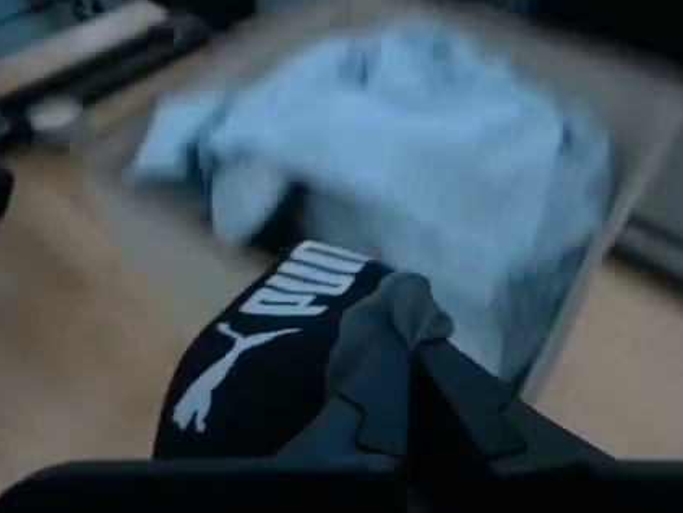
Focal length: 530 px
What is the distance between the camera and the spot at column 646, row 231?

Approximately 51.2 centimetres.

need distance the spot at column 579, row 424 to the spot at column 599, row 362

Approximately 5.9 centimetres.

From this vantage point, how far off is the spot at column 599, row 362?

Approximately 42.8 centimetres.

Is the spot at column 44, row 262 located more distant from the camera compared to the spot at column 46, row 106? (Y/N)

N.

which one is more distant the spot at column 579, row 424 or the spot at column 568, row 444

The spot at column 579, row 424.

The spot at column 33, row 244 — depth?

Approximately 51.9 centimetres.

